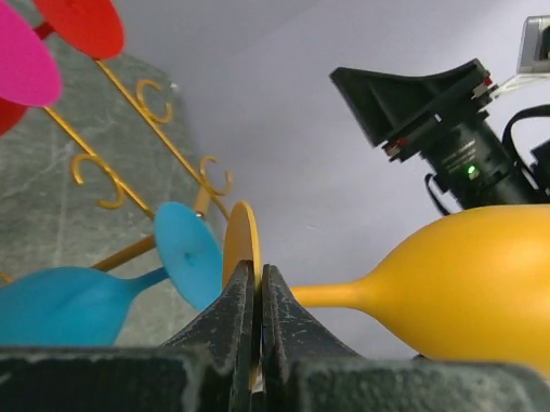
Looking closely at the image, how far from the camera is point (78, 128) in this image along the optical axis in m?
0.703

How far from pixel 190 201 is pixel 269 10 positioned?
17.64 inches

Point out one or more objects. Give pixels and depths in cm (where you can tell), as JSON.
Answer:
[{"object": "yellow wine glass", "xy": [493, 281]}, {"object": "rack", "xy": [205, 203], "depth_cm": 32.0}]

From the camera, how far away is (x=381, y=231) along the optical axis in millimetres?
868

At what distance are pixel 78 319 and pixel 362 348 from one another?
72.7 centimetres

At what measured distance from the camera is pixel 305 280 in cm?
92.8

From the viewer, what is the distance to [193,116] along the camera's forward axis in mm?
1070

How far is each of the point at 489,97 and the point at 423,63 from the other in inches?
22.78

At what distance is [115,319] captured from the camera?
0.265 m

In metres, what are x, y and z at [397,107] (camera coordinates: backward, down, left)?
(-0.354, -0.081, -0.101)

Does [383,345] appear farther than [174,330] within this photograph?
Yes

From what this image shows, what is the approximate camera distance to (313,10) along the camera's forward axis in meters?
0.950

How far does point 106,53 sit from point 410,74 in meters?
0.714

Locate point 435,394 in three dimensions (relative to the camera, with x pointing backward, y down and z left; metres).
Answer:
(-0.036, 0.016, -0.014)

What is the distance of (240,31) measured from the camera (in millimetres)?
964

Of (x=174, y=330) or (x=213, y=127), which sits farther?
(x=213, y=127)

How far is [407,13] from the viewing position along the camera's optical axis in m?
0.865

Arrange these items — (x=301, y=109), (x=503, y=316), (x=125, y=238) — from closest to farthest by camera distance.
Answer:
1. (x=503, y=316)
2. (x=125, y=238)
3. (x=301, y=109)
